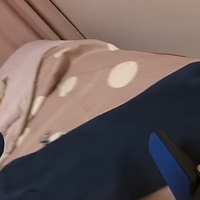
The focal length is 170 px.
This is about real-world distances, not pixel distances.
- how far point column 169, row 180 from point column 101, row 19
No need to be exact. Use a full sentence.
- The distance separating point column 169, row 180 and point column 101, row 19 is roughly 107 cm.
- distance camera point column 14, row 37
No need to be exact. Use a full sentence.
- Point column 14, row 37 sits 113 cm from the camera.
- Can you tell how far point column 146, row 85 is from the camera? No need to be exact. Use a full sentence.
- From the viewpoint of this photo, point column 146, row 85 is 28 cm away.
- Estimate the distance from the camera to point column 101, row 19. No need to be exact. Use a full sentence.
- Measured from the camera, point column 101, row 19 is 101 cm away.
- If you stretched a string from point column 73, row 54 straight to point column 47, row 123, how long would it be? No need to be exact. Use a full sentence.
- The direct distance between point column 73, row 54 and point column 47, row 123 works out to 25 cm.
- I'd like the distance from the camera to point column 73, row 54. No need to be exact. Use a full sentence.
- The range from the camera to point column 73, row 54 is 53 cm.
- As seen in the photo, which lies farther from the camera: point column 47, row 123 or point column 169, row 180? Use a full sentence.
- Between point column 47, row 123 and point column 169, row 180, the greater distance from the camera belongs to point column 47, row 123.
